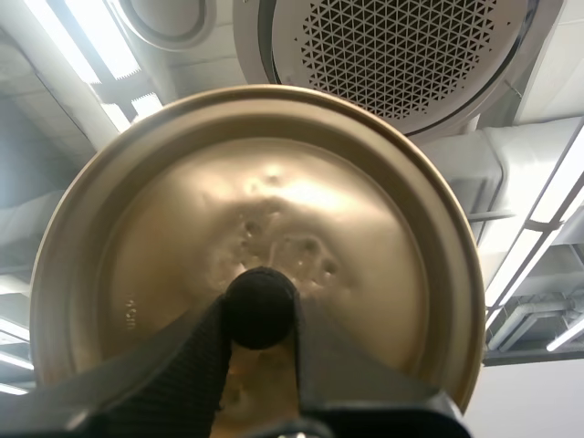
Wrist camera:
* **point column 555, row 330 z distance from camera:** 355.8 cm
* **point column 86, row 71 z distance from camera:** 133.5 cm
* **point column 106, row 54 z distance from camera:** 128.2 cm
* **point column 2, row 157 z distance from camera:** 234.3 cm
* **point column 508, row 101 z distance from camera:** 172.4 cm
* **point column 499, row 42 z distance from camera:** 104.7 cm
